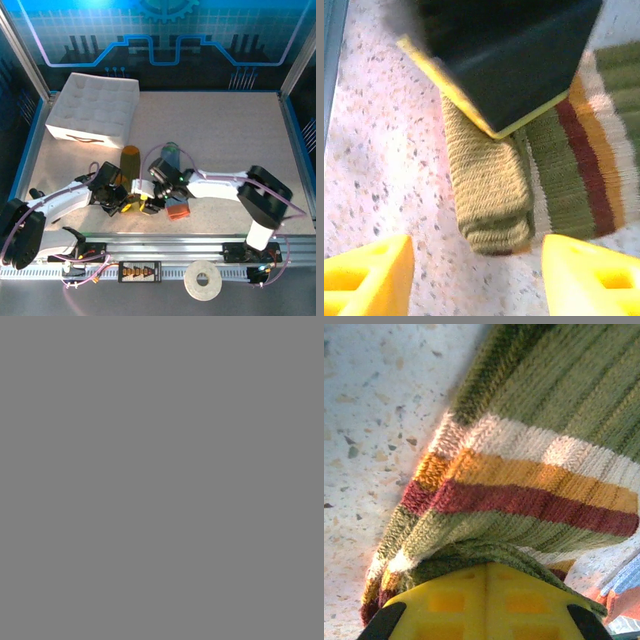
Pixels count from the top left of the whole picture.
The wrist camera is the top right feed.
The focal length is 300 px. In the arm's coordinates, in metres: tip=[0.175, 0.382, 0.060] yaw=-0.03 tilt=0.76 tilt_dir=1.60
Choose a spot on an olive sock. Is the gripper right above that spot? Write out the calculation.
Olive sock: at (491, 183)
Spot straight below the gripper: (482, 246)
Error right in the picture ≈ 0.004 m
Error up in the picture ≈ 0.024 m
Picture right, in the arm's axes = (cos(yaw), sin(yaw)) = (cos(-0.03), sin(-0.03)) = (1.000, -0.030)
Picture up, in the arm's axes = (-sin(yaw), cos(yaw)) = (0.030, 1.000)
Move = error right · picture right + error up · picture up = 0.004 · (1.000, -0.030) + 0.024 · (0.030, 1.000) = (0.005, 0.024) m
New position = tip + move = (0.175, 0.382) + (0.005, 0.024) = (0.180, 0.406) m
Length of the move = √(0.005² + 0.024²) = 0.025 m
Lined up (within 0.02 m)? 0.025 ≥ 0.02, so no
